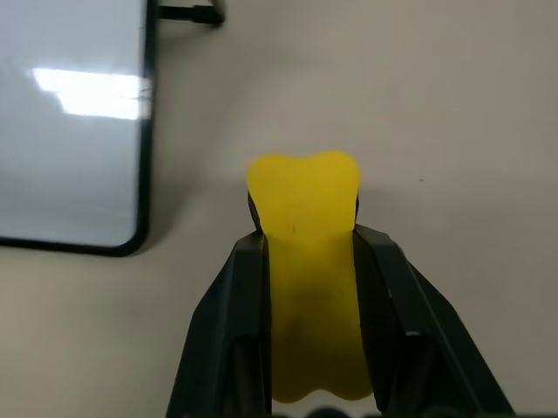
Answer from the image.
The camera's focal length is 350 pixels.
Prompt: Could you estimate how far the small yellow oblong eraser located at (306,227) is from the camera?
Response: 3.7 inches

Prompt: What's the range from the camera to the point at (395,260)?
Response: 2.9 inches

Prompt: From the camera's point of view, which is nearer: the point at (428,327) or the point at (127,16)?
Response: The point at (428,327)

Prompt: For this image, determine the depth of the point at (380,246).
Response: 3.1 inches

Prompt: The point at (357,238): less than 7.4 inches from camera? Answer yes or no.
Response: Yes

Prompt: Tell me the distance from the viewpoint to the point at (132,58).
Response: 4.4 inches

Prompt: Taking depth into account, what's the distance between the small yellow oblong eraser located at (306,227) and the point at (127,16)?
Response: 3.5 inches

Prompt: Find the distance between the point at (303,237) and the camera.
Response: 3.6 inches

